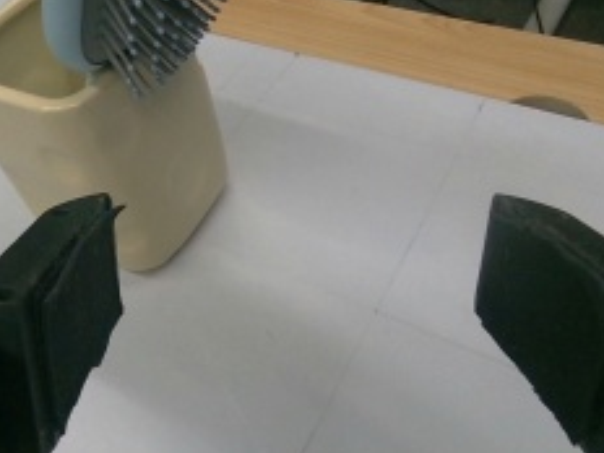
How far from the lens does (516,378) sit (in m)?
0.23

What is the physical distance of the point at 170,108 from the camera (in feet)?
0.72

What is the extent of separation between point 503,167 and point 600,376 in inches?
8.97

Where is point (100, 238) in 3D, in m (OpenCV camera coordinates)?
(-0.033, 0.002, 0.090)

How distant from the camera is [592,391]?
3.09 inches

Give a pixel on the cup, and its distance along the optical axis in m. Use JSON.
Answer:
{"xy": [108, 141], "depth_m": 0.199}

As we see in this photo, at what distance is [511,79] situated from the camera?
1.189 feet

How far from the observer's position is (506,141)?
0.30 m

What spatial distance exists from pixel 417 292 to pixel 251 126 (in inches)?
5.53

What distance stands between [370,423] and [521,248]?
0.14 m

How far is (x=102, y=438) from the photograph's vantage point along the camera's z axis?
0.724ft

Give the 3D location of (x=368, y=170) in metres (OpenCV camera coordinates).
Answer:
(0.034, -0.029, 0.298)

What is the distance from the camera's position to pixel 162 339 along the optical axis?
0.807ft

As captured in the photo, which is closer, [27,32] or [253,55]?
[27,32]

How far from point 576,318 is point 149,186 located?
0.18m

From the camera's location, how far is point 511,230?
9.5 cm

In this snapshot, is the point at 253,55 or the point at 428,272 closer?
the point at 428,272

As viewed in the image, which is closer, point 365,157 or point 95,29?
point 95,29
